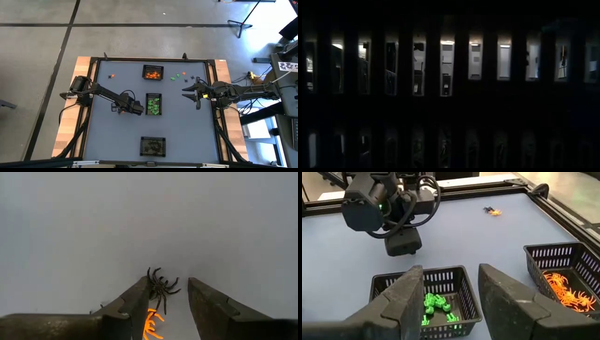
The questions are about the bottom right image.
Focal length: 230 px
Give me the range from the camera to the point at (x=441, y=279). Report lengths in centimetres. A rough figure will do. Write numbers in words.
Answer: Forty centimetres
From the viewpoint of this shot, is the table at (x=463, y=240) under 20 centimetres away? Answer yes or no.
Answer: No
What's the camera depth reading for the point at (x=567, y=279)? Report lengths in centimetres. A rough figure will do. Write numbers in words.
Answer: Forty-three centimetres
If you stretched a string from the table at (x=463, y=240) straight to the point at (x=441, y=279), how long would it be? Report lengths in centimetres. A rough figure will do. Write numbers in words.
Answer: Eighteen centimetres
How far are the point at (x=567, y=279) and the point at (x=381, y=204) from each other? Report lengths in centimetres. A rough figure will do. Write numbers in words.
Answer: Thirty-five centimetres
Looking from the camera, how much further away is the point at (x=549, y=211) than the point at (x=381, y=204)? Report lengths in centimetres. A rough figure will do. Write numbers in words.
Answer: Thirty-four centimetres
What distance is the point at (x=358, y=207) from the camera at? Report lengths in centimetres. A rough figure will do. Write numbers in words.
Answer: Twenty-eight centimetres
